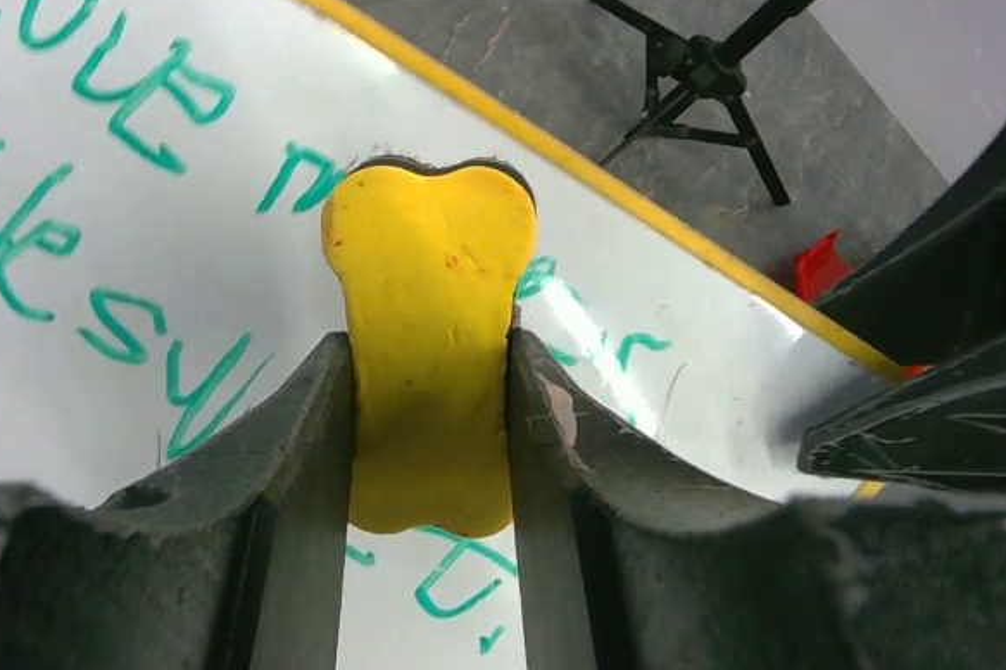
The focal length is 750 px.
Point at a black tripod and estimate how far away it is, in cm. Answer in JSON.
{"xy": [696, 61], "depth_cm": 40.4}
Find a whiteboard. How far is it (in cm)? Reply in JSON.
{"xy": [111, 99], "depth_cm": 18.6}
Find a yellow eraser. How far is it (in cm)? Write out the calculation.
Position in the image: (427, 228)
Edges: (418, 523), (431, 168)
Span in pixels = sqrt((431 - 418)^2 + (523 - 168)^2) = 355 px
Physical span: about 7.0 cm
Depth = focal length * physical span / span in pixels = 750 * 7.0 / 355 = 14.8 cm
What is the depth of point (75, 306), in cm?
19.8
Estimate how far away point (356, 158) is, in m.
0.191
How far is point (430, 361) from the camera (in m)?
0.140
